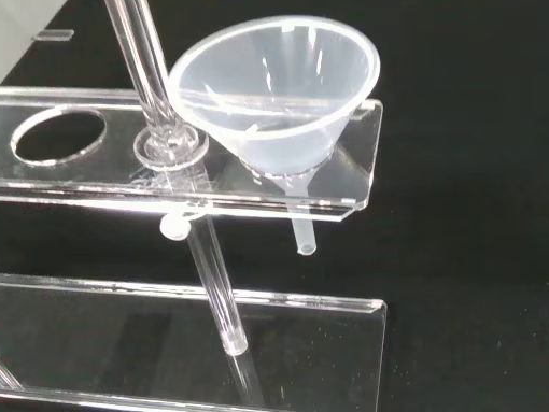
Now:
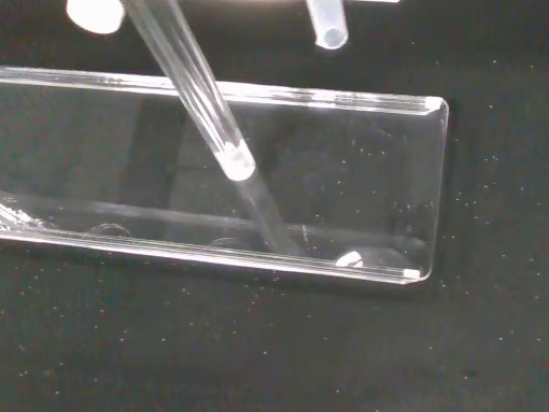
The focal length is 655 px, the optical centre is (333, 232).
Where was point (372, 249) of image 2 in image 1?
[332, 404]
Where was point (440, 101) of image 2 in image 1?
[381, 302]
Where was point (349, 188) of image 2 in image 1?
[315, 362]
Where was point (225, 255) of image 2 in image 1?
[218, 411]
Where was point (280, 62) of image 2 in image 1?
[268, 276]
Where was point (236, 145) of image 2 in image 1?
[235, 328]
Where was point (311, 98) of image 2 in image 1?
[288, 299]
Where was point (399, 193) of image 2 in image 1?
[352, 365]
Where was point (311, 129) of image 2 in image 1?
[289, 321]
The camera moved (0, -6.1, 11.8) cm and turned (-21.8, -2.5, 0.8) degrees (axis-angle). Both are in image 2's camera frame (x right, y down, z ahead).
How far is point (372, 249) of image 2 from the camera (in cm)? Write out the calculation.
Match in image 1: (332, 404)
Lens distortion: small
With the camera's turn undone = (332, 404) rotated by (21.8, 2.5, -0.8) degrees = (361, 150)
Disparity in y = 150 − 249 = -99 px
Pixels from centre = 150 − 232 = -82 px
Depth = (focal length × move down − pixels from centre × move ahead) / disparity = (655 × (-6.1) − (-82) × 11.8) / (-99) = (-3995.5 − (-967.6)) / (-99) = -3027.9 / (-99) = 30.6 cm
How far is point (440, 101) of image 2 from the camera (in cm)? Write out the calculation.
Match in image 1: (381, 302)
Lens distortion: small
With the camera's turn undone = (381, 302) rotated by (21.8, 2.5, -0.8) degrees = (411, 47)
Disparity in y = 47 − 101 = -54 px
Pixels from centre = 47 − 232 = -185 px
Depth = (focal length × move down − pixels from centre × move ahead) / disparity = (655 × (-6.1) − (-185) × 11.8) / (-54) = (-3995.5 − (-2183)) / (-54) = -1812.5 / (-54) = 33.6 cm
